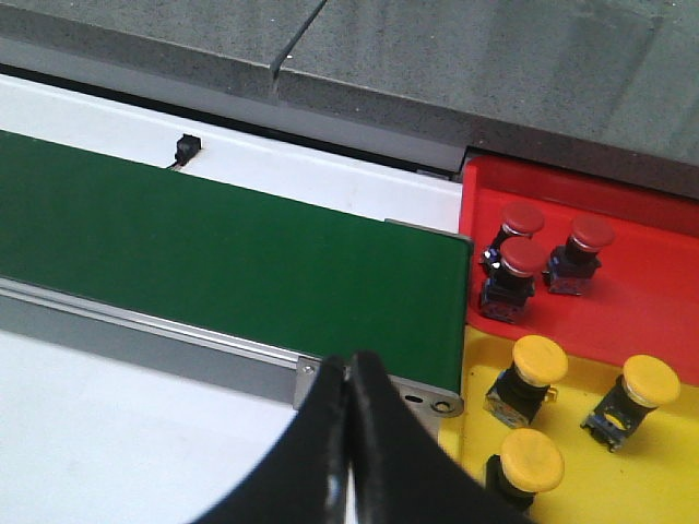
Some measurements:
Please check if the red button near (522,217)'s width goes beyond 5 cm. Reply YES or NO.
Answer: NO
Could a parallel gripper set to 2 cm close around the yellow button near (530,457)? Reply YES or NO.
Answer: NO
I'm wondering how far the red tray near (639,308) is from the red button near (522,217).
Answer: About 15.6 cm apart.
